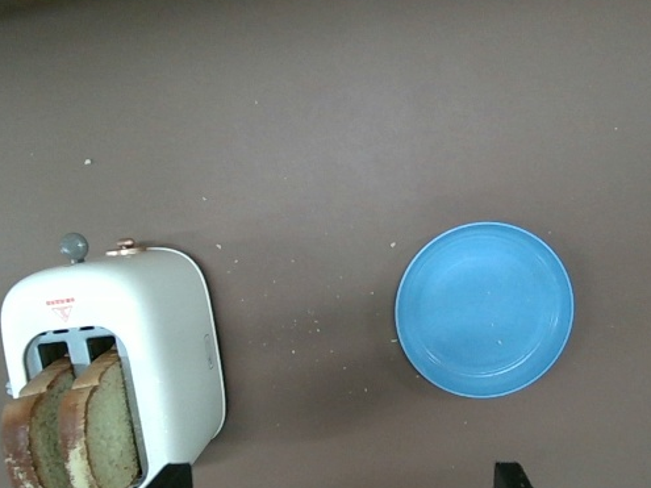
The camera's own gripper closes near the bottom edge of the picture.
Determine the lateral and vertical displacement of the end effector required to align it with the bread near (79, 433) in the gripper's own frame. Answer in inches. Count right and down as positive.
-8.1, 2.6

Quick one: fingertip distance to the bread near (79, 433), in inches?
11.5

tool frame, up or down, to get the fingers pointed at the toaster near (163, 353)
down

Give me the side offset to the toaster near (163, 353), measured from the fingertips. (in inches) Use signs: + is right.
-7.0

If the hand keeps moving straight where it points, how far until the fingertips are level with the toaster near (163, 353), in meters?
0.278

